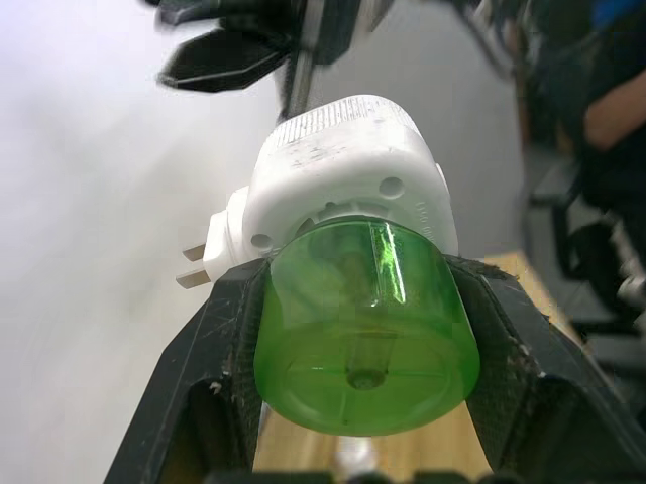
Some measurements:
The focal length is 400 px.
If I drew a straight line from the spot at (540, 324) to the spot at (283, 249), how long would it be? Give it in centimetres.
Looks like 5.1 centimetres.
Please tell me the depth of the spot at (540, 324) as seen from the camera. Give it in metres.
That's 0.067 metres.
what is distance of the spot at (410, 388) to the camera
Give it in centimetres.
Depth: 7.7 centimetres.
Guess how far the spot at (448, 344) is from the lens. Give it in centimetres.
Roughly 6.9 centimetres from the viewpoint.
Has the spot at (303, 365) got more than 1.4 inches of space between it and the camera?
yes
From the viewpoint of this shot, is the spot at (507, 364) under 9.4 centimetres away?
yes
